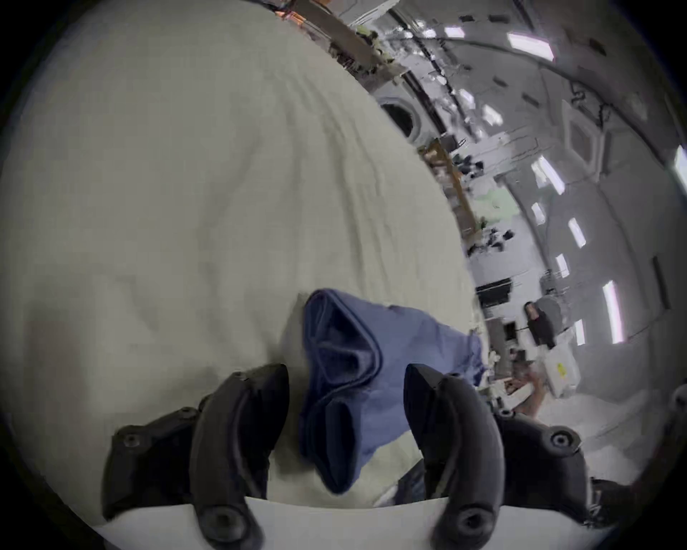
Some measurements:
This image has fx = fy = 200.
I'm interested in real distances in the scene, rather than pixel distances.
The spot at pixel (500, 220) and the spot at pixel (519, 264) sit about 1.28 m from each other.
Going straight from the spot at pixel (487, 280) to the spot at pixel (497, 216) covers 1.69 m.
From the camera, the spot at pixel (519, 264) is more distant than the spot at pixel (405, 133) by 2.71 m.
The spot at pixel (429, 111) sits 1.08 m from the camera.
